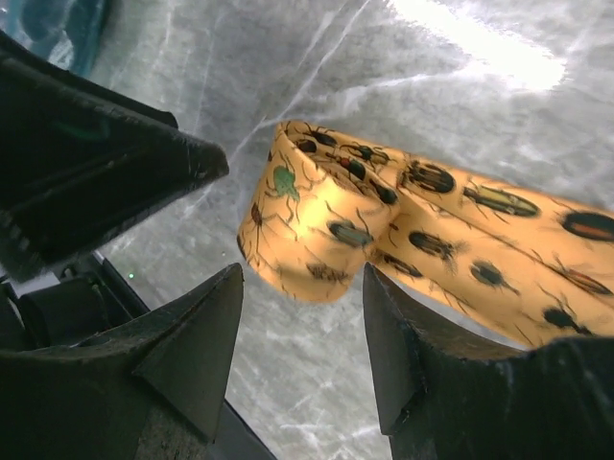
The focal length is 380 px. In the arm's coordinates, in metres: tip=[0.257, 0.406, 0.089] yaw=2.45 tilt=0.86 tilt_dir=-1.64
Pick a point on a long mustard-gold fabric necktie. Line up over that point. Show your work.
Long mustard-gold fabric necktie: pixel (516, 258)
Going straight down, the gripper lands at: (316, 267)
Gap right in the picture ~ 0.068 m
Gap up in the picture ~ 0.001 m
Picture right, in the arm's axes = (cos(yaw), sin(yaw)) = (cos(2.45), sin(2.45)) = (-0.770, 0.638)
Picture up, in the arm's axes = (-sin(yaw), cos(yaw)) = (-0.638, -0.770)
Move = gap right * picture right + gap up * picture up = 0.068 * (-0.770, 0.638) + 0.001 * (-0.638, -0.770) = (-0.053, 0.043) m
Goal = tip + move = (0.257, 0.406) + (-0.053, 0.043) = (0.204, 0.449) m
Length of the move = sqrt((-0.053)**2 + 0.043**2) = 0.068 m
Lined up before moving (within 0.02 m)? 0.068 >= 0.02, so no
